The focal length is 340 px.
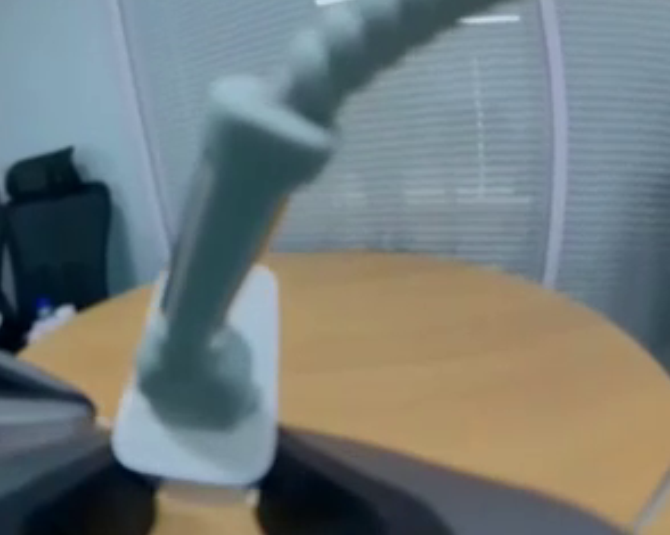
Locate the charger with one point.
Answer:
(208, 374)

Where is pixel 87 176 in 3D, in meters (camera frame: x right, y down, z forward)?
(-0.870, -0.345, 0.991)

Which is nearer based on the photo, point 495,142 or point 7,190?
point 495,142

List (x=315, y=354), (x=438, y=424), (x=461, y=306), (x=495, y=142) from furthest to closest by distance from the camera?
(x=495, y=142) → (x=461, y=306) → (x=315, y=354) → (x=438, y=424)

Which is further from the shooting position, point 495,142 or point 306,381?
point 495,142

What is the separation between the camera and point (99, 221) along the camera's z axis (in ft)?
3.078

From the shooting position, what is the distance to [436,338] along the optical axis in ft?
1.693

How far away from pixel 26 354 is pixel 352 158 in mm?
818

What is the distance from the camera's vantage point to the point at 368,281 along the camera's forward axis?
721 mm

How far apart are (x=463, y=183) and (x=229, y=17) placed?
69.3 cm

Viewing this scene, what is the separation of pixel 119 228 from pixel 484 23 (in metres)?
1.226

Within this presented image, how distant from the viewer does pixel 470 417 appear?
36.7 cm

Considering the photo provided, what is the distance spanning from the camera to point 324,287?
69.9 cm

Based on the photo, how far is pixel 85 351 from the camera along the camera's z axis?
1.482ft

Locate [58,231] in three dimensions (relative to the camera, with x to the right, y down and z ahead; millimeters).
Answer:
(-949, -132, 925)

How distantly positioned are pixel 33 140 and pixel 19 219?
0.369 meters

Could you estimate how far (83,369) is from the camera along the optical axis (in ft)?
1.337

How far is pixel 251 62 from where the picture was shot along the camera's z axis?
770 mm
